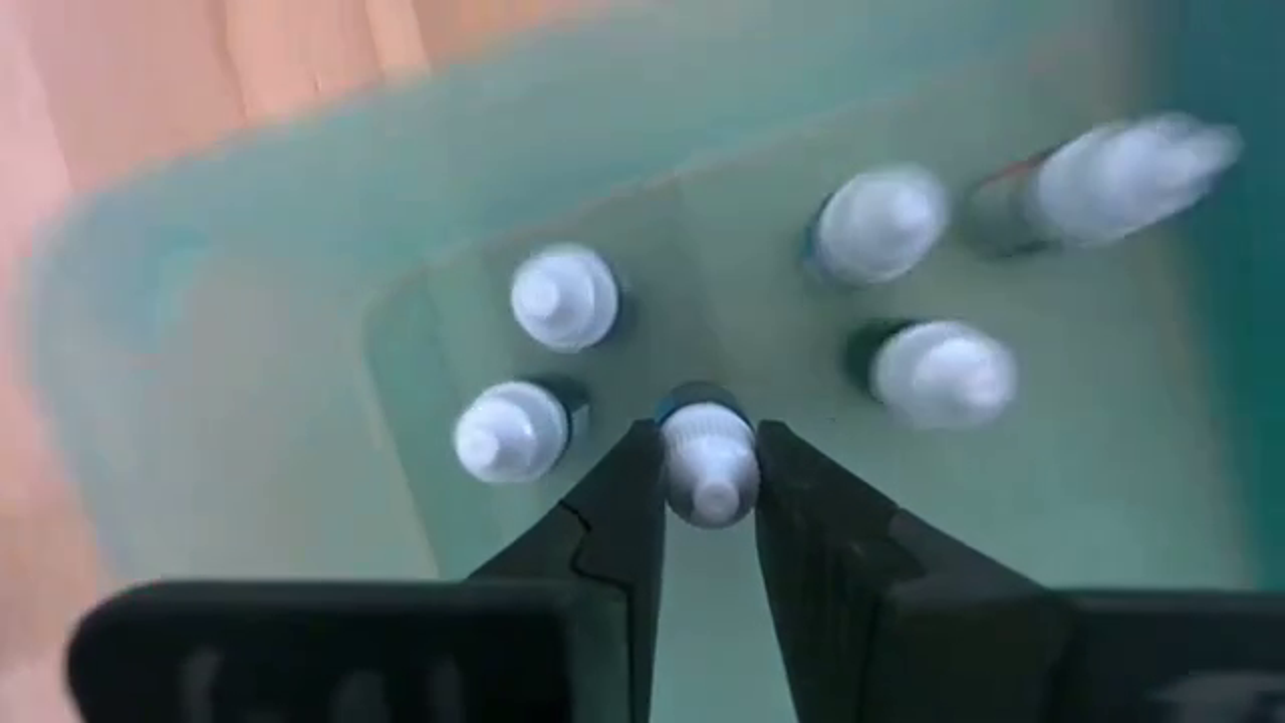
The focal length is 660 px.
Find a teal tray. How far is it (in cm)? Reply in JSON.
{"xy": [264, 344], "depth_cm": 15.4}
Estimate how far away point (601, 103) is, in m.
0.143
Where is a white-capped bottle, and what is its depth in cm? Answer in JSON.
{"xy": [707, 452], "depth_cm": 9.7}
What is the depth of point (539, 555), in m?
0.065
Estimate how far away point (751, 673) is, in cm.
14.7
